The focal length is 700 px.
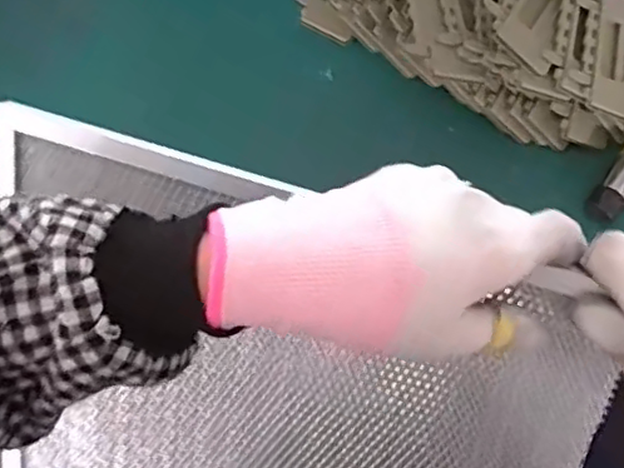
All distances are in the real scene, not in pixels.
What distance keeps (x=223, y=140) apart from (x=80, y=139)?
18.0 cm

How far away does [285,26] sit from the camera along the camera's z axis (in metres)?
0.53

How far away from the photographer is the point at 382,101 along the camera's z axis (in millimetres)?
508

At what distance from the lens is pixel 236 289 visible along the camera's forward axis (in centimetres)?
25.8

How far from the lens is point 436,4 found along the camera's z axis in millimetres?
450

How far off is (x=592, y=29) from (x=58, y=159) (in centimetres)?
32.3

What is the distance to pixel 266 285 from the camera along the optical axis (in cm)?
25.9

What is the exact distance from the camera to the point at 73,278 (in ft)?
0.85

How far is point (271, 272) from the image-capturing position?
0.26 metres

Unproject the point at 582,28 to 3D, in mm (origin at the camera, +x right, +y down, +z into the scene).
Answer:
(173, -132, 427)

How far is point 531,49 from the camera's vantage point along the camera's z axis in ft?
1.38

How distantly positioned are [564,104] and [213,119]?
0.26m

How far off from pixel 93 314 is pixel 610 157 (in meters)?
0.35

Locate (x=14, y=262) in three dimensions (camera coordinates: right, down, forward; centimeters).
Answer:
(-10.6, 1.1, 28.2)

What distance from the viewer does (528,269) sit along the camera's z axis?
276mm

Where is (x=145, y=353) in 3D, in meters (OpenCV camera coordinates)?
(-0.060, 0.046, 0.279)
